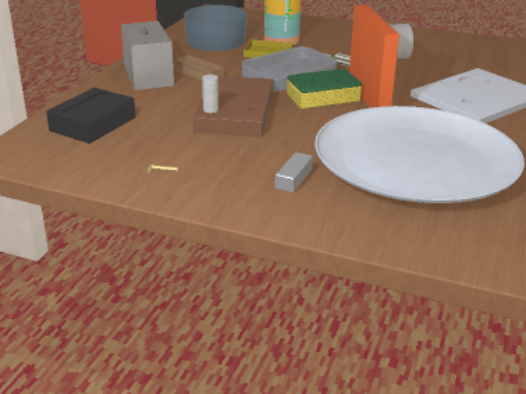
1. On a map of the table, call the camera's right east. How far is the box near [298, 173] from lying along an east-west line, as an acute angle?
~66°
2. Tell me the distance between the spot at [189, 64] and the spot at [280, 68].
~6.2 inches
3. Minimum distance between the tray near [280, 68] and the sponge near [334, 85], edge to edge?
~0.6 inches
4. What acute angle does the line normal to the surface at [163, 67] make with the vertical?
~90°
